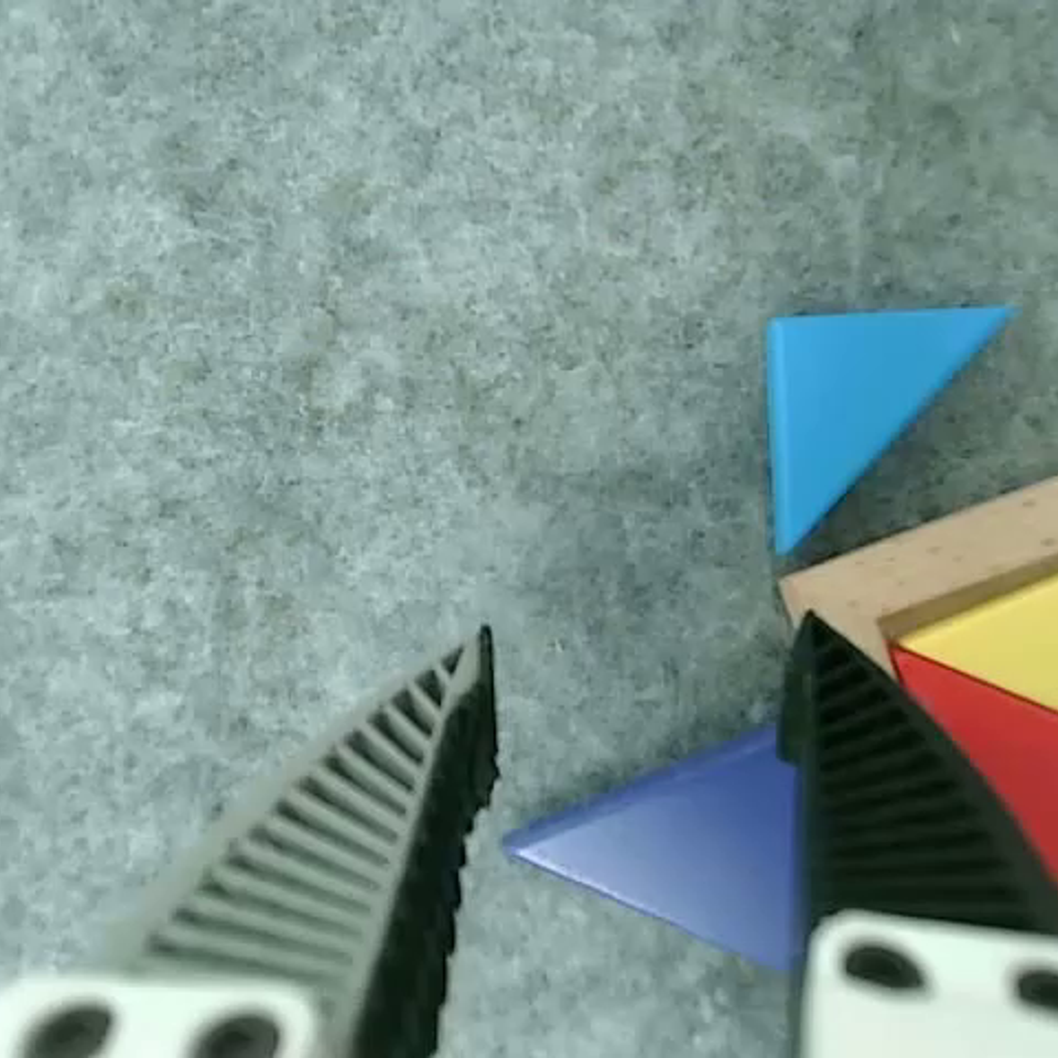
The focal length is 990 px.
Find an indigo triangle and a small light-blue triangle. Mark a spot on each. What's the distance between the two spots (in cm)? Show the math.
Indigo triangle: pixel (677, 849), depth ≈ 14.5 cm
Small light-blue triangle: pixel (851, 393), depth ≈ 14.3 cm
Gap in the image plane ≈ 7.1 cm
Depth gap = 14.5 - 14.3 = 0.2 cm
Distance = √(gap in the image plane² + depth gap²) = √(7.1² + 0.2²) = 7.1 cm
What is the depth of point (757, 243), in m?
0.158
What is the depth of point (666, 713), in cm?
15.7
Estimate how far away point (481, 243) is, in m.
0.162
